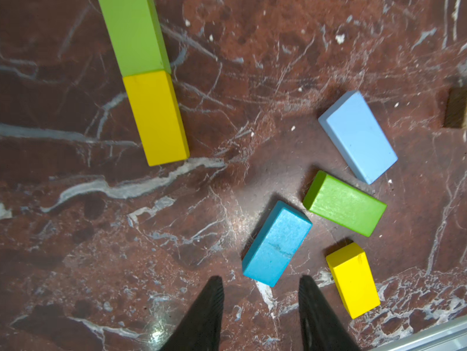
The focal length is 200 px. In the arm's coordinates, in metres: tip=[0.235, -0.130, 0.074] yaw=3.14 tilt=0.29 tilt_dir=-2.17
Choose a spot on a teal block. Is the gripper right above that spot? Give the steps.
Teal block: pixel (276, 243)
Where the gripper would land: (247, 222)
Offset right in the image ≈ 0.020 m
Offset up in the image ≈ -0.011 m
Image right, in the arm's axes = (cos(yaw), sin(yaw)) = (cos(3.14), sin(3.14)) = (-1.000, 0.002)
Image up, in the arm's axes = (-sin(yaw), cos(yaw)) = (-0.002, -1.000)
Move = offset right × image right + offset up × image up = 0.020 × (-1.000, 0.002) + (-0.011) × (-0.002, -1.000) = (-0.020, 0.011) m
Target = tip + move = (0.235, -0.130) + (-0.020, 0.011) = (0.215, -0.119) m
Length of the move = √((-0.020)² + 0.011²) = 0.023 m
Lined up (within 0.02 m)? 0.023 ≥ 0.02, so no
